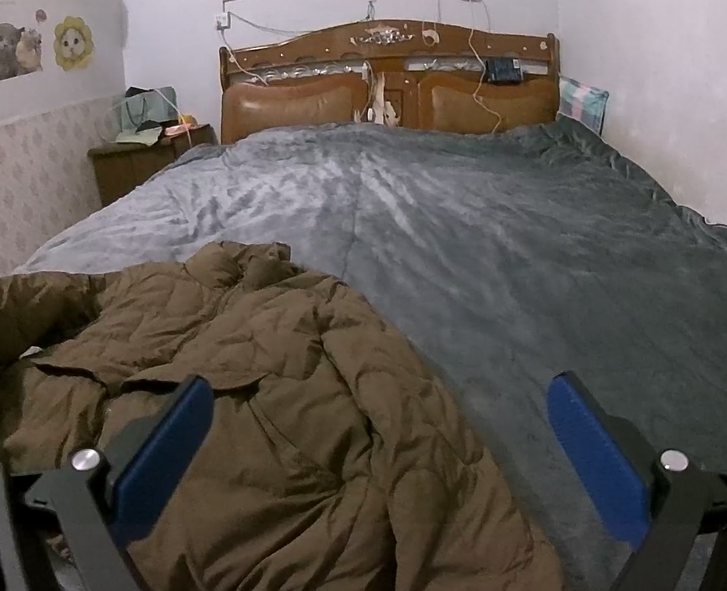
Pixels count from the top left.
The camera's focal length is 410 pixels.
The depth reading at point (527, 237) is 81.1cm.
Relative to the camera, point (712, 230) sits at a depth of 74.1cm.
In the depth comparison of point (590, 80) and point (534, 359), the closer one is point (534, 359).
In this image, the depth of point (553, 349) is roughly 50.6cm.
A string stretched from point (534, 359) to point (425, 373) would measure 19.3cm.
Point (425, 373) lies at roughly 38.8cm from the camera.
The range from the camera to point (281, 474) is 26.6cm.
